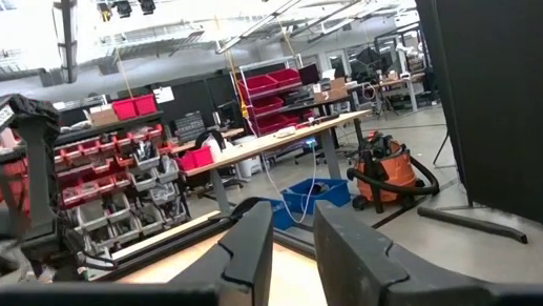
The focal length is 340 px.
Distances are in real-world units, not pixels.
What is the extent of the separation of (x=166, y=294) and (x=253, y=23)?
17.980ft

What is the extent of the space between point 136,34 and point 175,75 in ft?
2.514

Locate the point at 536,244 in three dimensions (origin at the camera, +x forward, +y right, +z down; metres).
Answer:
(1.830, 1.394, 0.482)

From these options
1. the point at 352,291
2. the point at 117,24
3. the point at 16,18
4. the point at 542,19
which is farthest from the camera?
the point at 117,24

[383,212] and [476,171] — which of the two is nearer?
[476,171]

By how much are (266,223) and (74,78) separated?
537.1 centimetres

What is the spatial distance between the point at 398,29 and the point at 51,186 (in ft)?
19.060

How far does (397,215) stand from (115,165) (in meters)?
2.065

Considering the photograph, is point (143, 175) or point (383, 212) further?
point (383, 212)

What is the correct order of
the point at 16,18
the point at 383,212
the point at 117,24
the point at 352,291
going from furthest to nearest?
the point at 117,24, the point at 16,18, the point at 383,212, the point at 352,291

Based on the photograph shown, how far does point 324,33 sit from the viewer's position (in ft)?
17.641

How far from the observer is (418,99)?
5.578 meters

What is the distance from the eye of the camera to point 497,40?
1801 mm

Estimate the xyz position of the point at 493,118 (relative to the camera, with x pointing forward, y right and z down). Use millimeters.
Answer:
(2010, 1283, -201)

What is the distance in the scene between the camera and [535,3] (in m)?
1.553

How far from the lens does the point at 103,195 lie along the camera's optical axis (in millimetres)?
2133

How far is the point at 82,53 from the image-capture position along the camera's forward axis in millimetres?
4544

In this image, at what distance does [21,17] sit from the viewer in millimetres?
3531

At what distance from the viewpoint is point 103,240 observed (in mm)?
2153

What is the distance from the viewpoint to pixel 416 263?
0.066m

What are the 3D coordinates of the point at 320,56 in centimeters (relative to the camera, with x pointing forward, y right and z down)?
(535.2, 76.6, -150.9)

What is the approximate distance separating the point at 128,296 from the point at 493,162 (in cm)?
251.0

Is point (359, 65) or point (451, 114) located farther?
point (359, 65)
